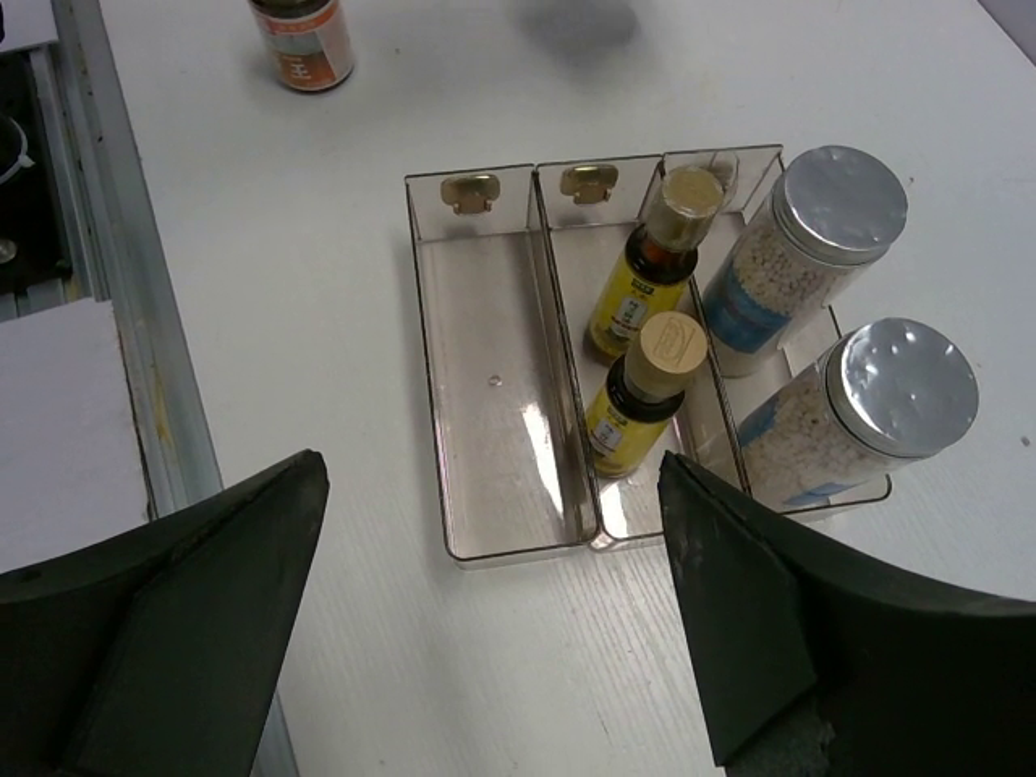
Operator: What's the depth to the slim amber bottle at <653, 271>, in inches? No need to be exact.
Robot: Roughly 12 inches.
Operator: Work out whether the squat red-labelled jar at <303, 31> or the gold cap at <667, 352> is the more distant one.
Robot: The squat red-labelled jar is further away.
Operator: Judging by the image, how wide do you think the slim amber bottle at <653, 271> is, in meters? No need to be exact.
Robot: Looks like 0.03 meters.
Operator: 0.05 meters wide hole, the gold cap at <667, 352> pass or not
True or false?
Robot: true
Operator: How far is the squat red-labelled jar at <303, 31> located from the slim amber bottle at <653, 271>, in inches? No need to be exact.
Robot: It comes to 12 inches.
